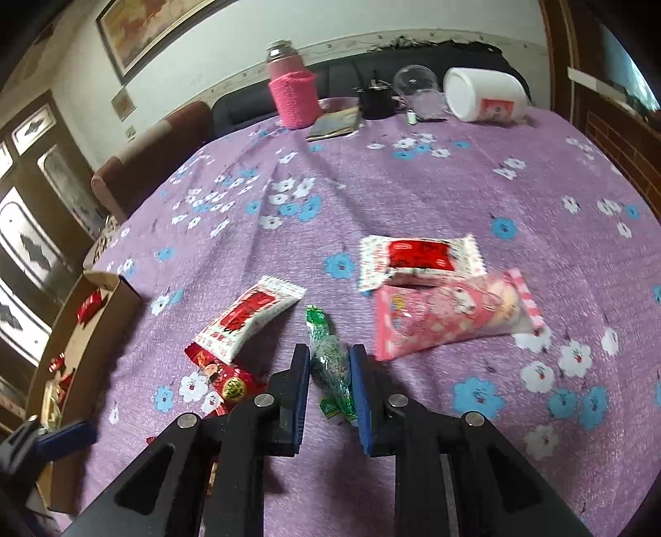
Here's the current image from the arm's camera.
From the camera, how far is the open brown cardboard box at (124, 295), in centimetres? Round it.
20 centimetres.
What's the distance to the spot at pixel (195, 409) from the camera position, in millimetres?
The spot at pixel (195, 409) sits about 135 millimetres away.
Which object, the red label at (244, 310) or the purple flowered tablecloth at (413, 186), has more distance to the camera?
The purple flowered tablecloth, it's more distant.
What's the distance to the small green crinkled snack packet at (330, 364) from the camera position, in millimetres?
That's 116 millimetres.
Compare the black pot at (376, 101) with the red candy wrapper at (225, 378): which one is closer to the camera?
I'd say the red candy wrapper.
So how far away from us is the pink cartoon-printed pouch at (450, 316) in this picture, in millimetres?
I'd estimate 110 millimetres.
